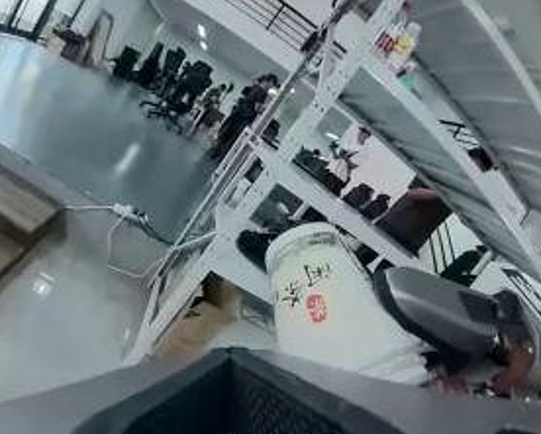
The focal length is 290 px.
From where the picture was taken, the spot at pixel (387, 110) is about 1152 mm away.
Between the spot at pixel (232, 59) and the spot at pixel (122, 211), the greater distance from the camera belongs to the spot at pixel (232, 59).
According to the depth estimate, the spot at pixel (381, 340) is 133 mm from the camera.
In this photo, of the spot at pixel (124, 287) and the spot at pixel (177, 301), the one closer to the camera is the spot at pixel (177, 301).
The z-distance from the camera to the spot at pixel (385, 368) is 127 mm.
